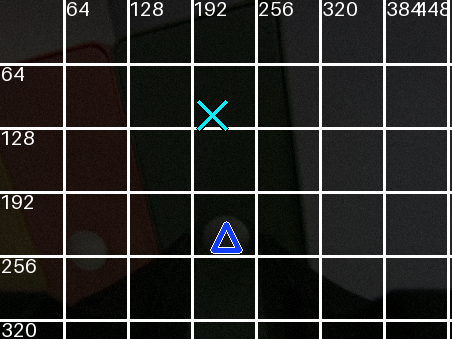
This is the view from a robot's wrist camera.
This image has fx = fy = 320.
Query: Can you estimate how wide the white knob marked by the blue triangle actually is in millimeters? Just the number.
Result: 22
